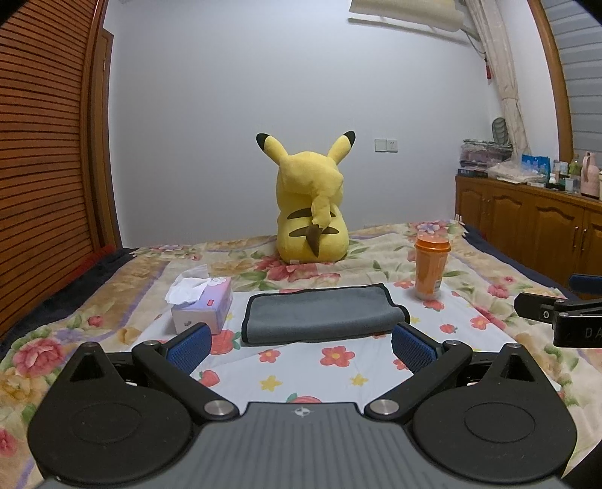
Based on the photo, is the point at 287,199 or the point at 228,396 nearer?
the point at 228,396

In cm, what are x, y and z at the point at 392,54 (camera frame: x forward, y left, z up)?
(153.5, -63.7, 147.6)

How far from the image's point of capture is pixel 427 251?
541 mm

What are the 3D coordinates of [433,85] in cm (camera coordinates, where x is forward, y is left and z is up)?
(161.8, -95.8, 130.1)

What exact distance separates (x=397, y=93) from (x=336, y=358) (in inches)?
74.91

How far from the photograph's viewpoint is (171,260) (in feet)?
2.964

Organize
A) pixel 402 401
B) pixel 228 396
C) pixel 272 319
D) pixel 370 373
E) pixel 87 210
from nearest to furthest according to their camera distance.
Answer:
pixel 402 401 < pixel 228 396 < pixel 370 373 < pixel 272 319 < pixel 87 210

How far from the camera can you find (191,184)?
1720 mm

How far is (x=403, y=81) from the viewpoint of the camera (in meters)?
1.607

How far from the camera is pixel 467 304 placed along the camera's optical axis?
21.32 inches

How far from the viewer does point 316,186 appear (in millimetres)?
794

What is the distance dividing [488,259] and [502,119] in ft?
5.106

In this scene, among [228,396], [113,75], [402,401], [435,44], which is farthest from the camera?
[435,44]

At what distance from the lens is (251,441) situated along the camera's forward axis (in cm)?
4.8

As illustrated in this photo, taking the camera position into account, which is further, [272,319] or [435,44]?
[435,44]

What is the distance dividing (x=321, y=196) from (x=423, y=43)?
72.22 inches

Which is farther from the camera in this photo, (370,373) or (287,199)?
(287,199)

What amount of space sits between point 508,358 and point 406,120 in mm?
2030

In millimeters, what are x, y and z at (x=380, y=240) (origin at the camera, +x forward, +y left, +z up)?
(1054, -295, 76)

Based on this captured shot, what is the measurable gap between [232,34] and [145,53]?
0.654m

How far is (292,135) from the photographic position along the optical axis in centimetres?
169.2

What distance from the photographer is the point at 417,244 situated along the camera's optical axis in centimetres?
56.0

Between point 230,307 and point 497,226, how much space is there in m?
1.670
